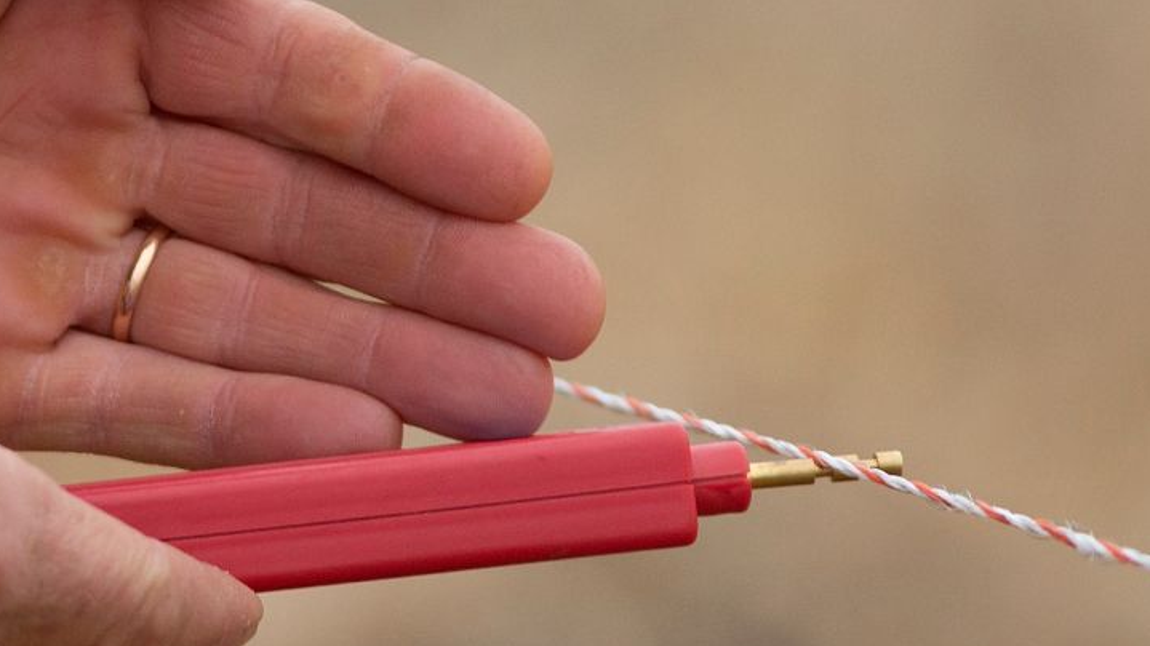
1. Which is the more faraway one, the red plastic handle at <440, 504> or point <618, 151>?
point <618, 151>
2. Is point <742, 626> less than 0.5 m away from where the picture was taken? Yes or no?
no
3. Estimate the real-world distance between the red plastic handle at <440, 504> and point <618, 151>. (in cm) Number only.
26.2
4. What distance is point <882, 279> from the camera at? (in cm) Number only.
68.2
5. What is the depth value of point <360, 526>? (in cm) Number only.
45.5
